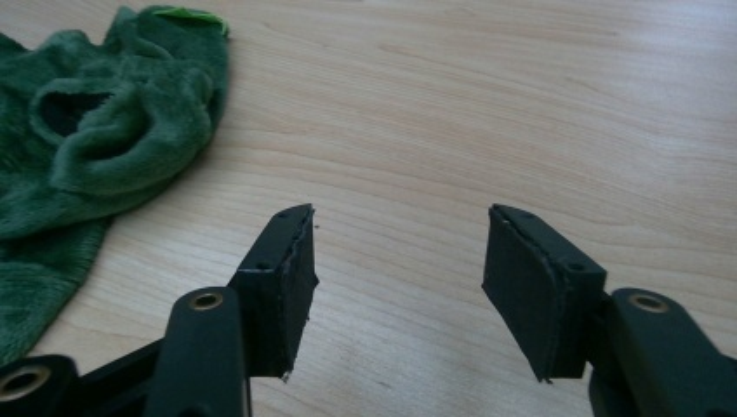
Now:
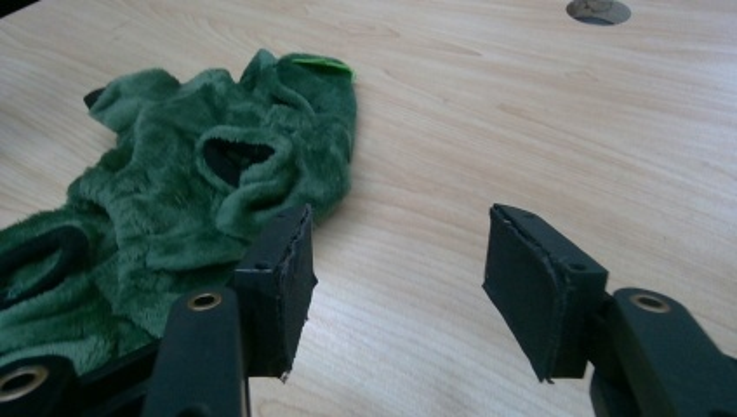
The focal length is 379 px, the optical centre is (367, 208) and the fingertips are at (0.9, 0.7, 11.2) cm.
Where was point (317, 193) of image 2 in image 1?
[169, 138]
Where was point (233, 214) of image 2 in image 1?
[65, 165]
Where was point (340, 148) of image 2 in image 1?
[193, 89]
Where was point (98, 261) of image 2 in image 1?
out of view
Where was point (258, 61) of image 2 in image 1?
[118, 19]
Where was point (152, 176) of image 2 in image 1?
out of view
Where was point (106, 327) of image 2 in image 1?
out of view
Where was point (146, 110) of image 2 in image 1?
out of view
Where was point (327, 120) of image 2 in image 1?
[185, 66]
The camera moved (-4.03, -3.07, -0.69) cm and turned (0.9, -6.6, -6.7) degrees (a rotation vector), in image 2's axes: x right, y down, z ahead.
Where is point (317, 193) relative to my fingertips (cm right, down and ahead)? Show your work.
Same point in image 1: (169, 138)
Lens distortion: small
With the camera's turn undone = (169, 138) rotated by (-0.9, 6.6, 6.7) degrees = (231, 128)
Shift in x = 231 − 317 = -86 px
Pixels from centre = 231 − 367 = -136 px
Depth = (focal length × move right − pixels from centre × move ahead) ÷ shift = (379 × (-4.03) − (-136) × (-0.69)) ÷ (-86) = (-1527.37 − 93.84) ÷ (-86) = -1621.21 ÷ (-86) = 18.9 cm
Right of the camera = (x − centre x) × depth ÷ focal length = (317 − 367) × 18.9 ÷ 379 = -2.5 cm
Down from the camera = (y − centre y) × depth ÷ focal length = (193 − 208) × 18.9 ÷ 379 = -0.7 cm
Offset = (right, down, depth) − fingertips = (-2.5, -0.7, 18.9) − (0.9, 0.7, 11.2) = (-3.4, -1.4, 7.7) cm
Between the fingers? no
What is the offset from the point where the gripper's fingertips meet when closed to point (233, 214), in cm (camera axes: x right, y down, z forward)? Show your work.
Same point in image 1: (65, 165)
Lens distortion: small
With the camera's turn undone = (65, 165) rotated by (-0.9, 6.6, 6.7) degrees = (137, 144)
Shift in x = 137 − 233 = -96 px
Pixels from centre = 137 − 367 = -230 px
Depth = (focal length × move right − pixels from centre × move ahead) ÷ shift = (379 × (-4.03) − (-230) × (-0.69)) ÷ (-96) = (-1527.37 − 158.7) ÷ (-96) = -1686.07 ÷ (-96) = 17.6 cm
Right of the camera = (x − centre x) × depth ÷ focal length = (233 − 367) × 17.6 ÷ 379 = -6.2 cm
Down from the camera = (y − centre y) × depth ÷ focal length = (214 − 208) × 17.6 ÷ 379 = 0.3 cm
Offset = (right, down, depth) − fingertips = (-6.2, 0.3, 17.6) − (0.9, 0.7, 11.2) = (-7.1, -0.4, 6.4) cm
Between the fingers? no
